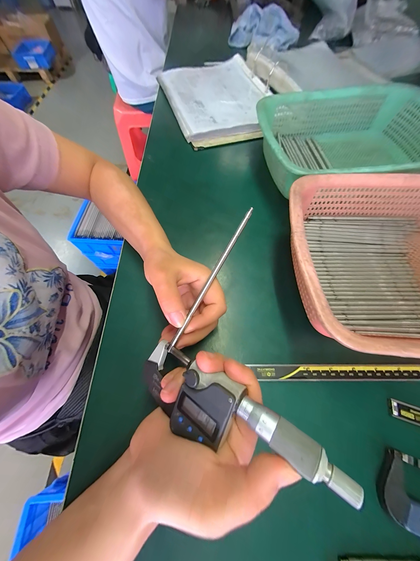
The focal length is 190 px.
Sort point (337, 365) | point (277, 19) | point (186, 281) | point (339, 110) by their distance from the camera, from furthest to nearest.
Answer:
point (277, 19)
point (339, 110)
point (337, 365)
point (186, 281)

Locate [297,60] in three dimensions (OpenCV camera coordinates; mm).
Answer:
(236, -594, 505)

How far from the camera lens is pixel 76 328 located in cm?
27.8

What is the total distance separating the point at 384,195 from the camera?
25.8 cm

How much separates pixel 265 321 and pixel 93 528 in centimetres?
21.3

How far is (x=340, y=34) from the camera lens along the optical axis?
614 millimetres

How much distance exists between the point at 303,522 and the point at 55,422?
349mm

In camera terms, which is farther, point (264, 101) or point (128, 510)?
point (264, 101)

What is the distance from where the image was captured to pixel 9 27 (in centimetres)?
138.1

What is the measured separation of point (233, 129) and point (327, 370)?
0.465 metres

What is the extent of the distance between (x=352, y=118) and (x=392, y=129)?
0.077 meters

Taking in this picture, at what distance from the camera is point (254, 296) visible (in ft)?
0.839

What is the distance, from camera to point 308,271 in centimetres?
18.3

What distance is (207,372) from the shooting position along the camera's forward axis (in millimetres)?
141

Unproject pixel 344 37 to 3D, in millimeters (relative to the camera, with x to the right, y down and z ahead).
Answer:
(427, -773, 595)

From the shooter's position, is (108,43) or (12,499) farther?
(108,43)

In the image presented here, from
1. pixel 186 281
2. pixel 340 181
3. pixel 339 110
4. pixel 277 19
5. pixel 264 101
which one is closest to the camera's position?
pixel 186 281

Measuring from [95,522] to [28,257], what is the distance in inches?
9.28

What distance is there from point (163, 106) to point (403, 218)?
0.608 m

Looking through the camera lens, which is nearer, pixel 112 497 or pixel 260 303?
pixel 112 497

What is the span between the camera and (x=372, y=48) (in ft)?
1.798

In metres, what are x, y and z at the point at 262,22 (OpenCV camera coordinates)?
(0.159, -0.782, 0.568)

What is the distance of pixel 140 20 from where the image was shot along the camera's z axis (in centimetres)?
65.1
